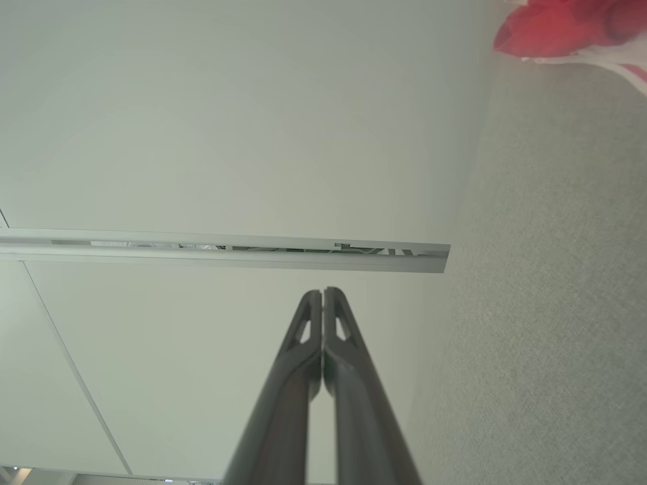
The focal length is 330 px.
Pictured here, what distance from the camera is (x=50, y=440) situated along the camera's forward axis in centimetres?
104.1

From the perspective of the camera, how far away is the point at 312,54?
22.79 inches

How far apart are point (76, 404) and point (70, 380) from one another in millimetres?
106

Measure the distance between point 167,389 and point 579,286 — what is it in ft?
3.388

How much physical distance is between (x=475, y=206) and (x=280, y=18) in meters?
0.455

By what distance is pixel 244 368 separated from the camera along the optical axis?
0.883 meters

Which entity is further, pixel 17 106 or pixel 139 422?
pixel 139 422

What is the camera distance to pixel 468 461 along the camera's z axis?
284 mm

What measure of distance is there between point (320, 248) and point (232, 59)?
1.269 feet

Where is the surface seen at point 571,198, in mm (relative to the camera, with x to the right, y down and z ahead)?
(142, -25, 192)

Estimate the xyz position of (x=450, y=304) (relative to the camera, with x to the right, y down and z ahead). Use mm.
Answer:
(144, 70, 373)

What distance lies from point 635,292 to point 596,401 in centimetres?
5.9

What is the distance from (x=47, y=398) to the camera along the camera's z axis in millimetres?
950

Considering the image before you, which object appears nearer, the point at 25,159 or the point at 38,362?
the point at 25,159

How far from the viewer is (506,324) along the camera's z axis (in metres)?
0.246

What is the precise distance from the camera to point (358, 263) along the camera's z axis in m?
0.748

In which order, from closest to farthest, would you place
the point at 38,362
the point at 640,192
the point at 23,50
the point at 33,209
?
1. the point at 640,192
2. the point at 23,50
3. the point at 33,209
4. the point at 38,362

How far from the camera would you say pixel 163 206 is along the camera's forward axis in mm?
698

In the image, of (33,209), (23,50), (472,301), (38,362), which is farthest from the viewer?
(38,362)

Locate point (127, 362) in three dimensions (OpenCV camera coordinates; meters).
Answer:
(-0.542, 0.329, 0.880)

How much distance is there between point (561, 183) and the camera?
0.661 ft

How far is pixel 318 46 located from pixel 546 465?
2.025 ft

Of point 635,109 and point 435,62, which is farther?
point 435,62
